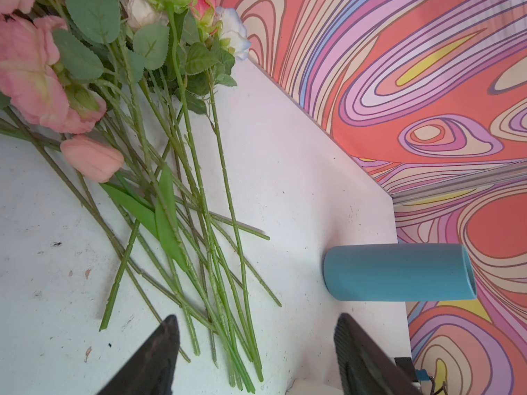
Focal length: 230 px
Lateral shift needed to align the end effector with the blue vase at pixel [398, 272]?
222 millimetres to the right.

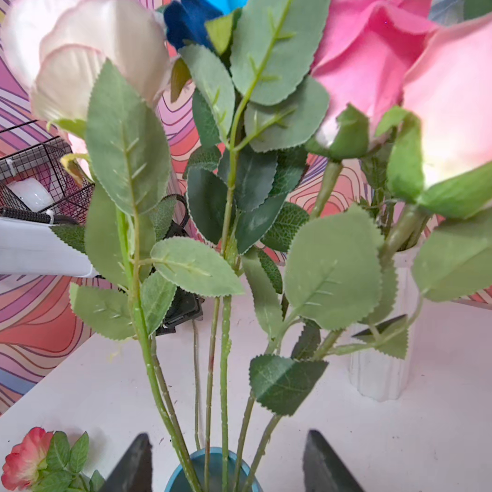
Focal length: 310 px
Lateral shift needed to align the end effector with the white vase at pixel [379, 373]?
217 millimetres to the right.

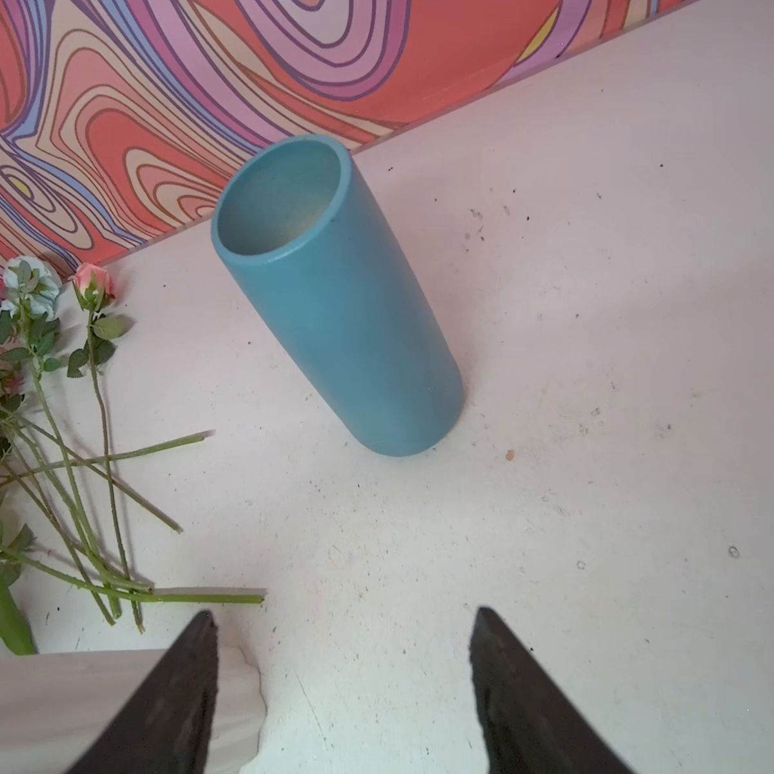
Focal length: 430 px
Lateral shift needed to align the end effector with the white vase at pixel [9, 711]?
141 millimetres to the left.

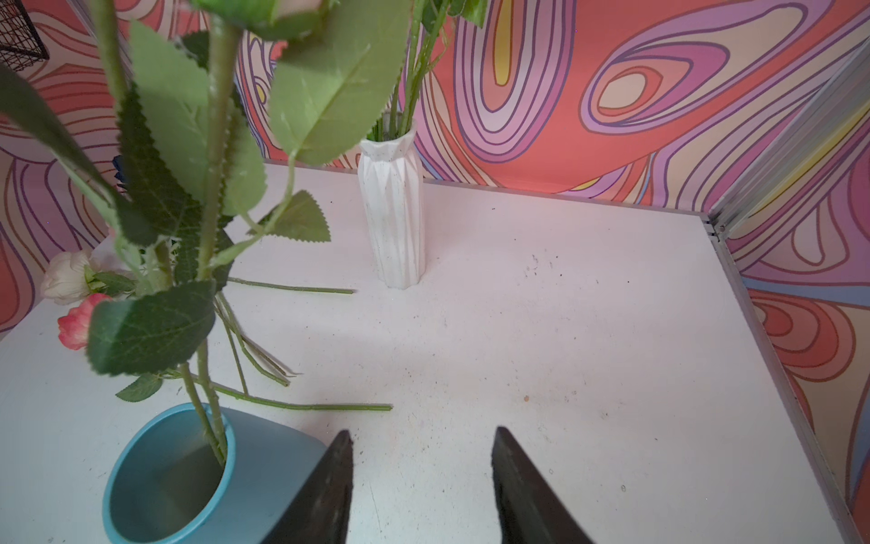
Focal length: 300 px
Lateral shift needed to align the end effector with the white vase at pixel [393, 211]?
38 millimetres to the left.

